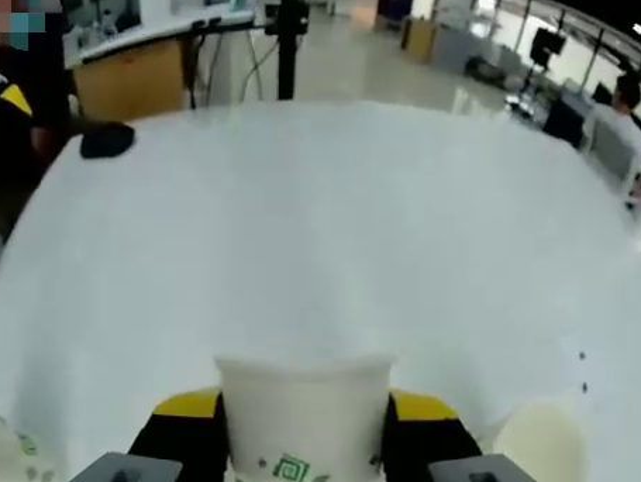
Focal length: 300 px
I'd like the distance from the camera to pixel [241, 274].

It's about 23.8 cm away.

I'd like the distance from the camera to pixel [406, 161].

It's about 38.9 cm away.

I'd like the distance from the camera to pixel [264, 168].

It's about 33.8 cm away.

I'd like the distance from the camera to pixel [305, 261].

It's about 25.5 cm away.

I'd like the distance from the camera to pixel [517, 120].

It's about 359.2 cm away.

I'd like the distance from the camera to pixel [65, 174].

It's about 30.6 cm away.

